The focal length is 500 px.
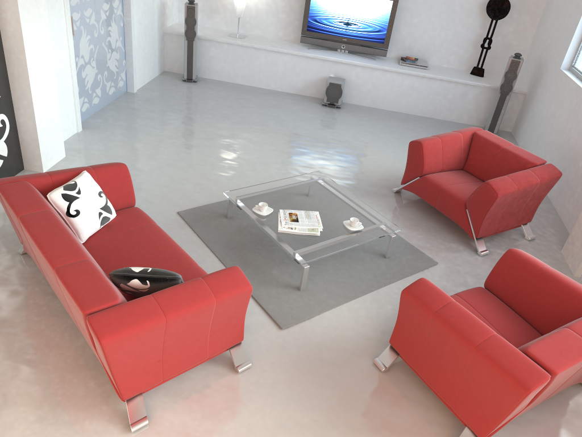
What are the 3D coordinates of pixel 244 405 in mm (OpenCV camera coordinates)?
(-274, 1107, 2978)

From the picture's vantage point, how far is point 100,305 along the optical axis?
8.21 ft

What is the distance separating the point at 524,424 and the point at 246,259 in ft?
7.51

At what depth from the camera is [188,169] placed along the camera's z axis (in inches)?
211

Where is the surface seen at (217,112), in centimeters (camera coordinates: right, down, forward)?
(-100, -143, 684)

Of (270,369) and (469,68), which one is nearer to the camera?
(270,369)

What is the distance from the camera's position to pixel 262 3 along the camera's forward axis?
7890 millimetres

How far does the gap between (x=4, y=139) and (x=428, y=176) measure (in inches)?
158

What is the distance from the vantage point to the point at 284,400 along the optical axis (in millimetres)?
3045

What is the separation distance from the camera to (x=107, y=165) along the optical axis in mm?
3799

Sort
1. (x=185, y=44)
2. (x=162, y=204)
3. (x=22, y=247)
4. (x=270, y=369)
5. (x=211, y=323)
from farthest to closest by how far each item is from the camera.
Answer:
(x=185, y=44) > (x=162, y=204) > (x=22, y=247) > (x=270, y=369) > (x=211, y=323)

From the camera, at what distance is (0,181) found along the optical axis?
3.37 m

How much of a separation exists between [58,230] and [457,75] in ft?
20.9

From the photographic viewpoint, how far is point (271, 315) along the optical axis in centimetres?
363

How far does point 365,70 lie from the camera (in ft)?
24.8

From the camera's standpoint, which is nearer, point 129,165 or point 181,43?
point 129,165

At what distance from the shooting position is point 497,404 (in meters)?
2.66

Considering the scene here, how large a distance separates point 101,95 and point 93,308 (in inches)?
182

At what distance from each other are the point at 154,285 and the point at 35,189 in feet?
4.04

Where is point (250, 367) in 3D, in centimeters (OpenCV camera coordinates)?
(-26, 95, 323)

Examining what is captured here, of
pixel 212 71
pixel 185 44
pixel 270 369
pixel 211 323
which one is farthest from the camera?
pixel 212 71

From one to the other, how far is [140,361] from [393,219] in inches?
121

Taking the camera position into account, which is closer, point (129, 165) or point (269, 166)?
point (129, 165)
